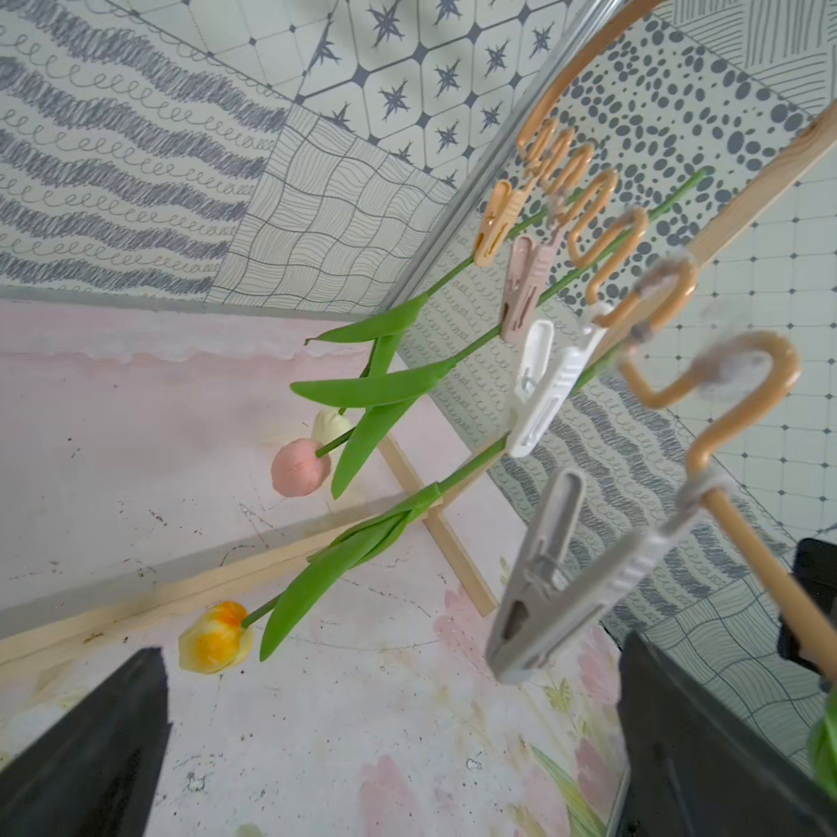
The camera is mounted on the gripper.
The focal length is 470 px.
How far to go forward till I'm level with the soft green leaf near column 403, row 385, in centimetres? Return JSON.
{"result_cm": 19.9}

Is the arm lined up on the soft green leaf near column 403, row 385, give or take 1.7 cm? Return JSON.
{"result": false}

